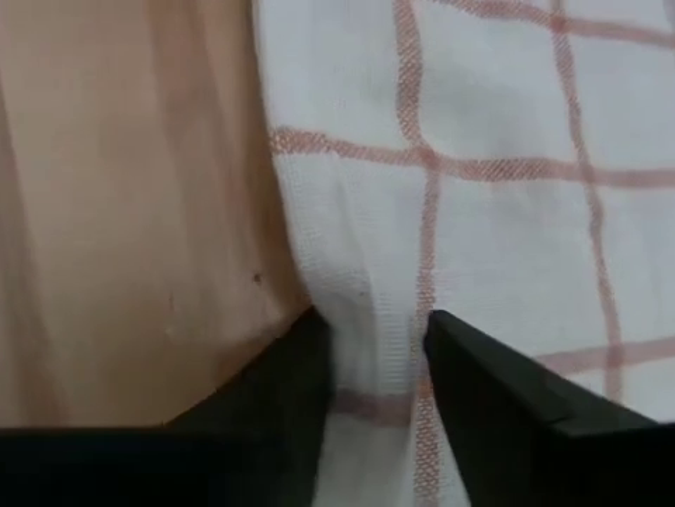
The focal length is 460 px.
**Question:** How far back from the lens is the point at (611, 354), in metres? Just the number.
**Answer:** 0.129

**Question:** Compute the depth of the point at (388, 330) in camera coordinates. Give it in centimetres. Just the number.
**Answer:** 10.1

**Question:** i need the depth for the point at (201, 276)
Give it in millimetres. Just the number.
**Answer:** 87

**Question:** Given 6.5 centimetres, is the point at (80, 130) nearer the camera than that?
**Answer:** No

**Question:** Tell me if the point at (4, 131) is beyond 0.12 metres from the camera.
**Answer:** No

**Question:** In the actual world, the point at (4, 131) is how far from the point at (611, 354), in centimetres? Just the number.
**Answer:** 15.3

